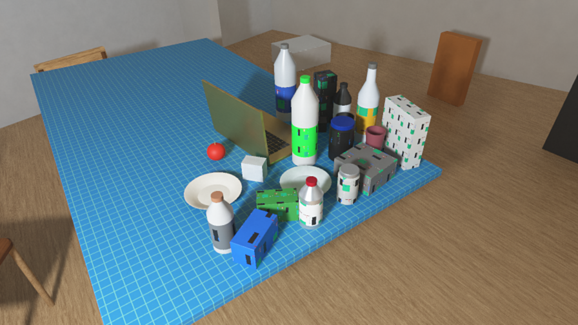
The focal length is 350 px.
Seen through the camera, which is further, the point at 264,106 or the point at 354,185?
the point at 264,106

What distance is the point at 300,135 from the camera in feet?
3.800

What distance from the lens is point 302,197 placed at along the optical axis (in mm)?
938

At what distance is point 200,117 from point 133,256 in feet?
2.481

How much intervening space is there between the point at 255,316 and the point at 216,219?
99.9 centimetres

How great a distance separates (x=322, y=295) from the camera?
1.749m

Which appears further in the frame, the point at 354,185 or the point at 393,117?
the point at 393,117

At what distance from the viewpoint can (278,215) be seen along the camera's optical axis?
100.3 cm

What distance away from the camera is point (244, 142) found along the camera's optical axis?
1286 mm

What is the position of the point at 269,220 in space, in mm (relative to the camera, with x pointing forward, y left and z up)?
(919, 51, -152)

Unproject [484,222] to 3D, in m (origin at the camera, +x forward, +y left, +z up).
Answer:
(2.124, -1.171, -0.362)

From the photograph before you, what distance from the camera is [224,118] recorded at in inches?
51.76

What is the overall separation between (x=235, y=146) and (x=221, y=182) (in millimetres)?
222

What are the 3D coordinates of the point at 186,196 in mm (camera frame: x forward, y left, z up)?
(1082, 314, -105)

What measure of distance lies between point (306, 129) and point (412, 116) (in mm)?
334

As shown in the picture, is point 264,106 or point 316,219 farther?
point 264,106

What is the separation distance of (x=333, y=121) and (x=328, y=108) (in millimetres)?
258

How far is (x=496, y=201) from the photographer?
89.44 inches

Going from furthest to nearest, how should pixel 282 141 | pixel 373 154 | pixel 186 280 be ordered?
pixel 282 141 → pixel 373 154 → pixel 186 280

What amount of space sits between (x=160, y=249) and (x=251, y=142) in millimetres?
471

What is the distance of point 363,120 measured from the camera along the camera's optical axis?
1286mm

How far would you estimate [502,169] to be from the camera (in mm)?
2543

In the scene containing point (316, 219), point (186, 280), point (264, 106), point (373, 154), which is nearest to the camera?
point (186, 280)
